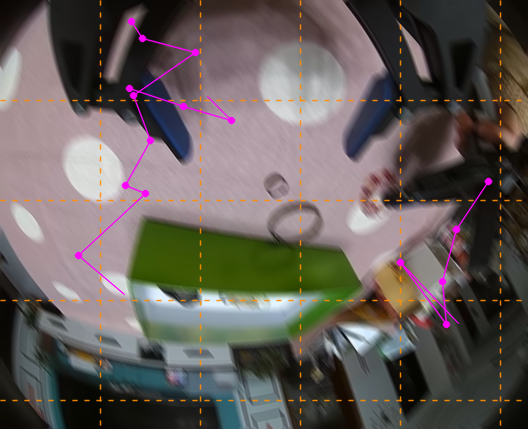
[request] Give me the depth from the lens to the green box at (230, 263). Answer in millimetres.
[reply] Roughly 188 millimeters.
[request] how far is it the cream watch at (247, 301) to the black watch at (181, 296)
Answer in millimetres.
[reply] My estimate is 108 millimeters.
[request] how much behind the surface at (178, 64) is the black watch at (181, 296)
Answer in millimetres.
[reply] The gap is 144 millimeters.
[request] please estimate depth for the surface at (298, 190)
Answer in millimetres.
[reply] Roughly 201 millimeters from the viewpoint.
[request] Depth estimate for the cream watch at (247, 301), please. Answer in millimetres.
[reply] It's 307 millimeters away.
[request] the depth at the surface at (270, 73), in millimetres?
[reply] Close to 122 millimeters.
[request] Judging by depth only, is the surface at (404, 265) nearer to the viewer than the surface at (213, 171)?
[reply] No.
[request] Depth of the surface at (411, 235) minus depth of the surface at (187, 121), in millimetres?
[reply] The surface at (411, 235) is 200 millimeters farther back.
